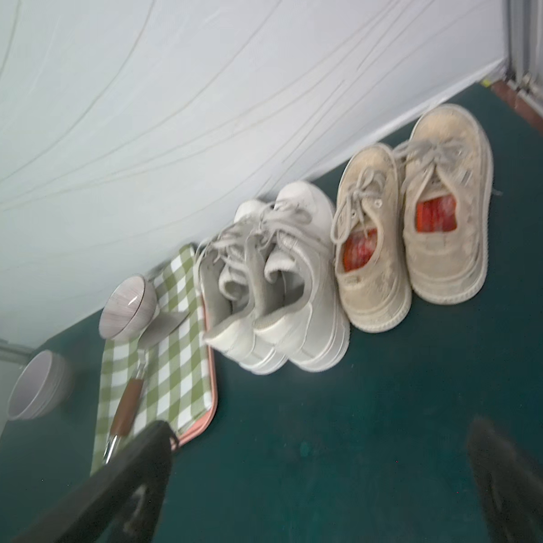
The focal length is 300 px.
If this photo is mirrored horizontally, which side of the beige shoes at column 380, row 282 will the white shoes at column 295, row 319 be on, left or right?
right
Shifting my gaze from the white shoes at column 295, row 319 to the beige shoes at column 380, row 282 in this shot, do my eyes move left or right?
right
